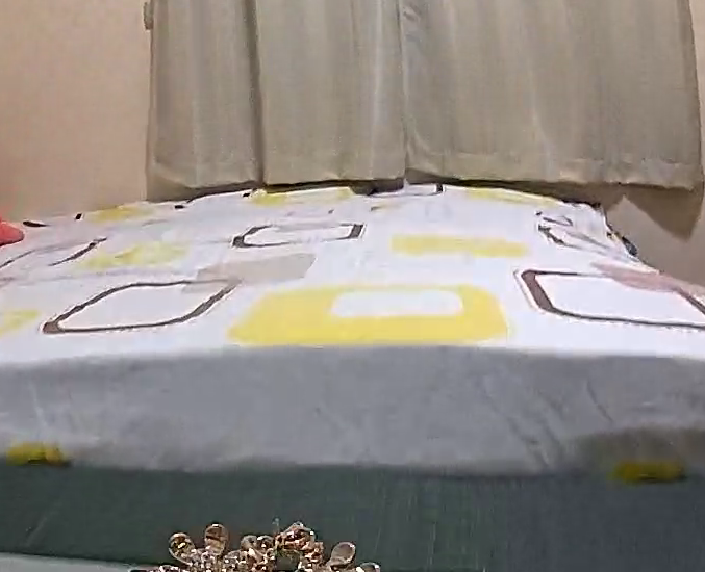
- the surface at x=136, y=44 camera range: 194cm.
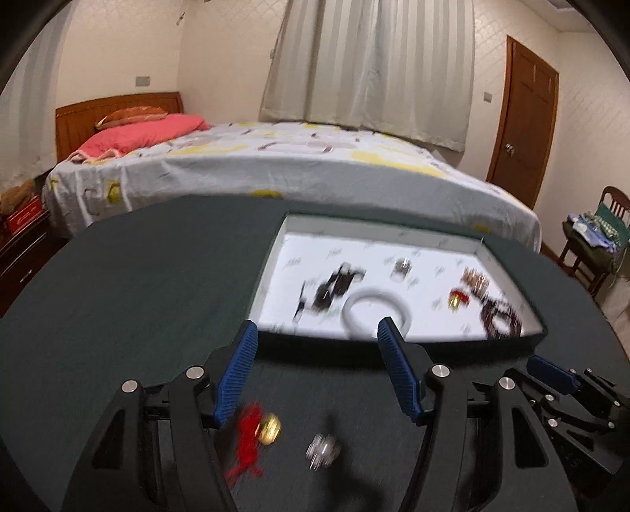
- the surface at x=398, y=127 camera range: 158cm.
